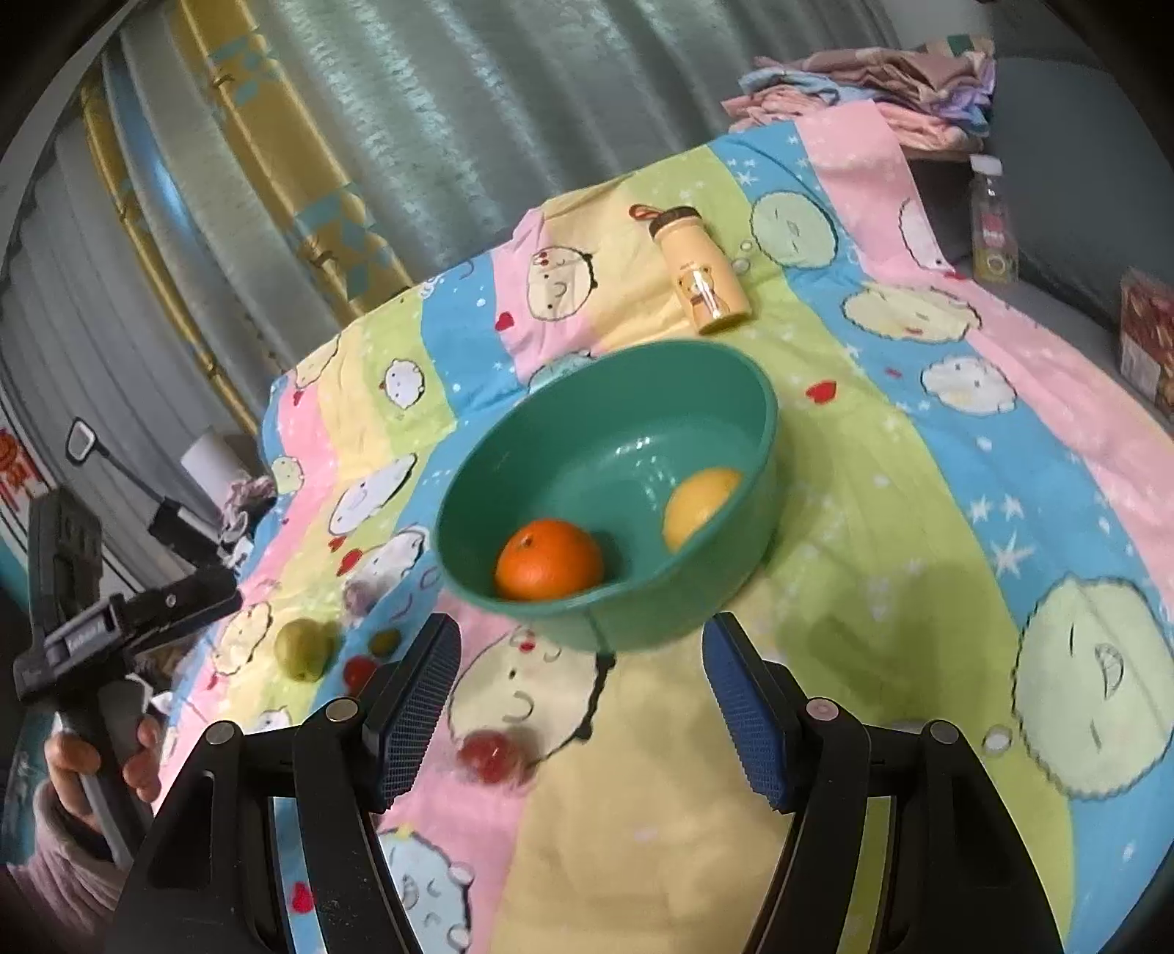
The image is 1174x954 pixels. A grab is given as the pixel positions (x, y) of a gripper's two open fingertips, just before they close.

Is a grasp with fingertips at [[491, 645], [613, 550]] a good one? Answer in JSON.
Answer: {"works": true}

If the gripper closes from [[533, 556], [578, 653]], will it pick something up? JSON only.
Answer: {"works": false, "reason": "too_narrow"}

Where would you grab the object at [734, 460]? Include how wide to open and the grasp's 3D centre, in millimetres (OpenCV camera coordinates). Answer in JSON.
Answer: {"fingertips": [[486, 636], [601, 540]], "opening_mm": 89, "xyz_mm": [-23, 51, 262]}

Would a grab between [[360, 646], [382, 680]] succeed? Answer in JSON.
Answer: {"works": false, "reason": "slips"}

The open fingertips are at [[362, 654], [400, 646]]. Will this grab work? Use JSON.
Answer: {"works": false, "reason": "slips"}

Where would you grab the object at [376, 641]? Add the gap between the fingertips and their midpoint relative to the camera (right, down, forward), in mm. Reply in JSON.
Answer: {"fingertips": [[366, 658], [407, 630]], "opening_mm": 47, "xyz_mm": [-155, 112, 321]}

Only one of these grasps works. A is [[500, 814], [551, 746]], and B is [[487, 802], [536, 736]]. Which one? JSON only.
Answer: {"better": "B", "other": "slips"}

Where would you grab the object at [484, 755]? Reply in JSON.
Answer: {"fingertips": [[478, 800], [524, 723]]}

